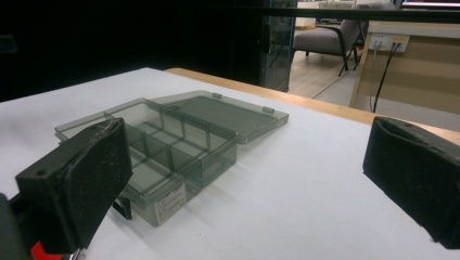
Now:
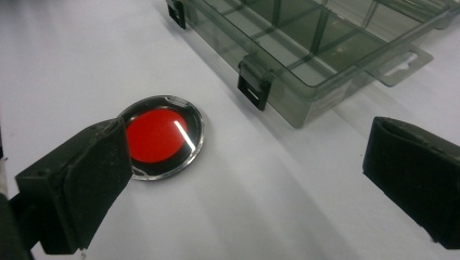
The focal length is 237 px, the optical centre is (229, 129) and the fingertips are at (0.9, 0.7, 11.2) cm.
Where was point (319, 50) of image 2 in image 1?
[175, 168]
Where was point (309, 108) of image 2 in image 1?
[155, 209]
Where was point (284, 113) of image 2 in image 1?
[148, 217]
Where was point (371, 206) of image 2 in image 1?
out of view
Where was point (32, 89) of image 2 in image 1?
out of view
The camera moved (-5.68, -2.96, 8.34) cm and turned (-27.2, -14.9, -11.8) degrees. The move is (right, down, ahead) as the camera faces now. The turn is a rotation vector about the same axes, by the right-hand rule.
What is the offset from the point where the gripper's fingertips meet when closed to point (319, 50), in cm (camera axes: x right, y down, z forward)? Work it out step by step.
Same point in image 1: (175, 168)
Lens distortion: small
With the camera's turn undone = (175, 168) rotated by (27.2, 14.9, 11.8) degrees = (242, 47)
Shift in x = 242 - 319 = -77 px
Pixels from centre = 242 - 229 = 13 px
Depth = (focal length * move right - pixels from centre * move ahead) / shift = (237 * (-5.68) - 13 * 8.34) / (-77) = (-1346.16 - 108.42) / (-77) = -1454.58 / (-77) = 18.9 cm
Right of the camera = (x - centre x) * depth / focal length = (319 - 229) * 18.9 / 237 = 7.2 cm
Down from the camera = (y - centre y) * depth / focal length = (50 - 129) * 18.9 / 237 = -6.3 cm
From the fingertips = (right, down, depth) - fingertips = (7.2, -6.3, 18.9) - (0.9, 0.7, 11.2) = (6.3, -7.0, 7.7) cm
Is that point where the fingertips would close? no
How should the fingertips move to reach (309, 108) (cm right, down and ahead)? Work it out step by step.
Same point in image 1: (155, 209)
Lens distortion: small
With the camera's turn undone = (155, 209) rotated by (27.2, 14.9, 11.8) degrees = (219, 83)
Shift in x = 219 - 309 = -90 px
Pixels from centre = 219 - 229 = -10 px
Depth = (focal length * move right - pixels from centre * move ahead) / shift = (237 * (-5.68) - (-10) * 8.34) / (-90) = (-1346.16 - (-83.4)) / (-90) = -1262.76 / (-90) = 14.0 cm
Right of the camera = (x - centre x) * depth / focal length = (309 - 229) * 14.0 / 237 = 4.7 cm
Down from the camera = (y - centre y) * depth / focal length = (108 - 129) * 14.0 / 237 = -1.2 cm
From the fingertips = (right, down, depth) - fingertips = (4.7, -1.2, 14.0) - (0.9, 0.7, 11.2) = (3.8, -1.9, 2.8) cm
Is that point where the fingertips would close? no
